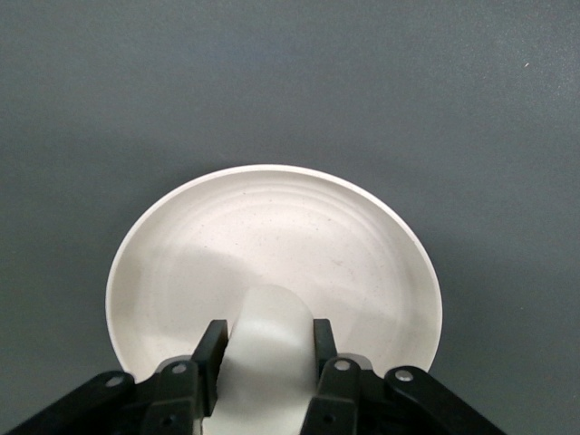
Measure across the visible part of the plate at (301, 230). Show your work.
Physical size ≈ 18.8 cm
Edges: (109, 275), (431, 267)
Apparent size = √((431 − 109)² + (275 − 267)²) = 322 px
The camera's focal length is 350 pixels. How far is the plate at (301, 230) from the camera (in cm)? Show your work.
Depth = focal length × physical size ÷ apparent size = 350 × 18.8 ÷ 322 = 20.4 cm
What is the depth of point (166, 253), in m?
0.21
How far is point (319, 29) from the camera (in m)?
0.18
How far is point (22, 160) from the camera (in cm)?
21.0
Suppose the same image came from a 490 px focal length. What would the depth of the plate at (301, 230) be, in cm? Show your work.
Depth = focal length × physical size ÷ apparent size = 490 × 18.8 ÷ 322 = 28.6 cm
